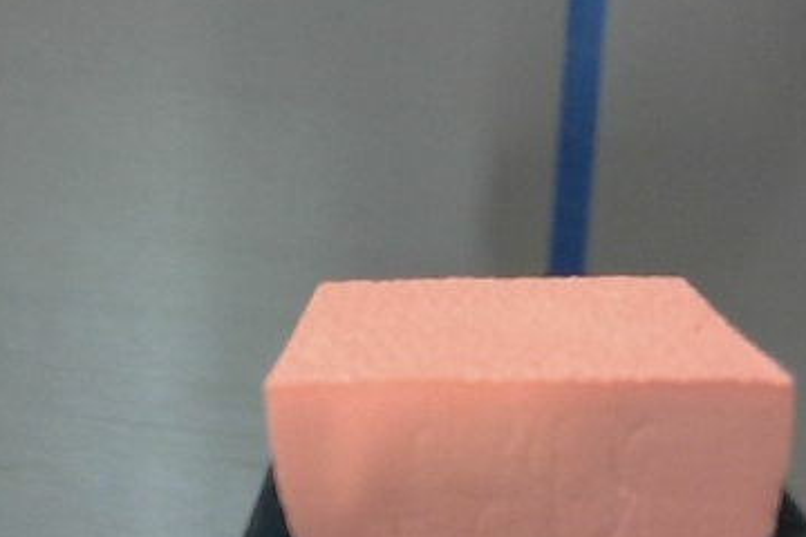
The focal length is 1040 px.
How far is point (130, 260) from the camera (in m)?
0.27
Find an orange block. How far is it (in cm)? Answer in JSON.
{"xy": [533, 468], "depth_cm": 12.1}
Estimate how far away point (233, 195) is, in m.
0.27
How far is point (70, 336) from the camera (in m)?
0.28
